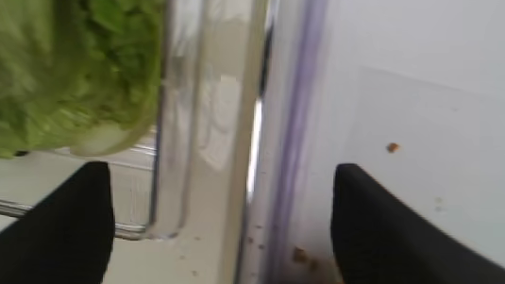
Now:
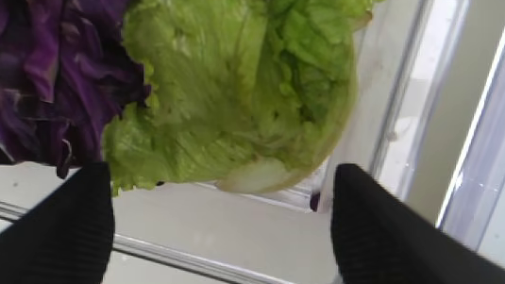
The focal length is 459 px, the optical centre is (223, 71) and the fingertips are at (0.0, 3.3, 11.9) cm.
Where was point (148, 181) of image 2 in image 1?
[7, 151]
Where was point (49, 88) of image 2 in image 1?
out of view
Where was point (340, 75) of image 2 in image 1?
[141, 38]
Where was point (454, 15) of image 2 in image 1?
out of view
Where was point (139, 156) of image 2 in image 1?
out of view
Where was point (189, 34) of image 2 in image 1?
out of view
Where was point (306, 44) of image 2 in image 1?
[105, 13]
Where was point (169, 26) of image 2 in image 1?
out of view
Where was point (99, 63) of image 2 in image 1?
out of view
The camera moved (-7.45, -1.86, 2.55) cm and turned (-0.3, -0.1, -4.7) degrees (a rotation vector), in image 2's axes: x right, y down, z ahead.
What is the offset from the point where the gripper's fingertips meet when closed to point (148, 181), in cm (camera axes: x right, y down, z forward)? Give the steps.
Match in image 1: (7, 151)
Lens distortion: small
Corrected for the turn = (7, 151) rotated by (0.3, 0.1, 4.7) degrees = (2, 131)
Shift in x = 2 - 148 = -146 px
Pixels from centre = 2 - 223 = -221 px
Depth = (focal length * move right - pixels from centre * move ahead) / shift = (459 * (-7.45) - (-221) * 2.55) / (-146) = (-3419.55 - (-563.55)) / (-146) = -2856 / (-146) = 19.6 cm
Right of the camera = (x - centre x) * depth / focal length = (148 - 223) * 19.6 / 459 = -3.2 cm
Down from the camera = (y - centre y) * depth / focal length = (181 - 71) * 19.6 / 459 = 4.7 cm
Offset = (right, down, depth) - fingertips = (-3.2, 4.7, 19.6) - (0.0, 3.3, 11.9) = (-3.2, 1.4, 7.7) cm
Between the fingers? no
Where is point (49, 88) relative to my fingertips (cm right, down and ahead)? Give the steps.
Match in image 1: out of view, so can't triangulate
Depth ≈ 19.5 cm
Right of the camera = (x - centre x) * depth / focal length = (49 - 223) * 19.5 / 459 = -7.4 cm
Down from the camera = (y - centre y) * depth / focal length = (88 - 71) * 19.5 / 459 = 0.7 cm
Offset = (right, down, depth) - fingertips = (-7.4, 0.7, 19.5) - (0.0, 3.3, 11.9) = (-7.4, -2.6, 7.6) cm
Between the fingers? no
